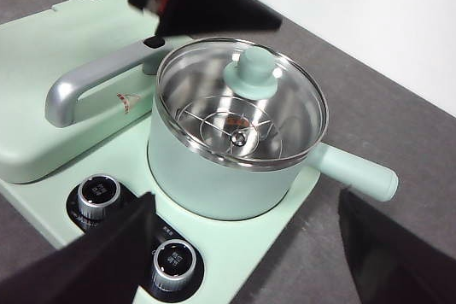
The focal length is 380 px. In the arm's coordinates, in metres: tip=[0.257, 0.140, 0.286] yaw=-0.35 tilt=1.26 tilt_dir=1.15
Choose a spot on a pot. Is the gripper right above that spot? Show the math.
Pot: pixel (260, 99)
Where the gripper would land: below the picture
Error right in the picture ≈ 0.031 m
Error up in the picture ≈ 0.177 m
Picture right, in the arm's axes = (cos(yaw), sin(yaw)) = (cos(-0.35), sin(-0.35)) = (0.939, -0.343)
Picture up, in the arm's axes = (-sin(yaw), cos(yaw)) = (0.343, 0.939)
Move = error right · picture right + error up · picture up = 0.031 · (0.939, -0.343) + 0.177 · (0.343, 0.939) = (0.090, 0.156) m
New position = tip + move = (0.257, 0.140) + (0.090, 0.156) = (0.347, 0.296) m
Length of the move = √(0.090² + 0.156²) = 0.180 m
Lined up (within 0.02 m)? 0.180 ≥ 0.02, so no
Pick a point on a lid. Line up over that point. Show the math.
Lid: pixel (233, 120)
Where the gripper would land: below the picture
Error right in the picture ≈ 0.022 m
Error up in the picture ≈ 0.223 m
Picture right, in the arm's axes = (cos(yaw), sin(yaw)) = (cos(-0.35), sin(-0.35)) = (0.939, -0.343)
Picture up, in the arm's axes = (-sin(yaw), cos(yaw)) = (0.343, 0.939)
Move = error right · picture right + error up · picture up = 0.022 · (0.939, -0.343) + 0.223 · (0.343, 0.939) = (0.097, 0.202) m
New position = tip + move = (0.257, 0.140) + (0.097, 0.202) = (0.354, 0.342) m
Length of the move = √(0.097² + 0.202²) = 0.224 m
Already lined up (within 0.02 m)? 0.224 ≥ 0.02, so no
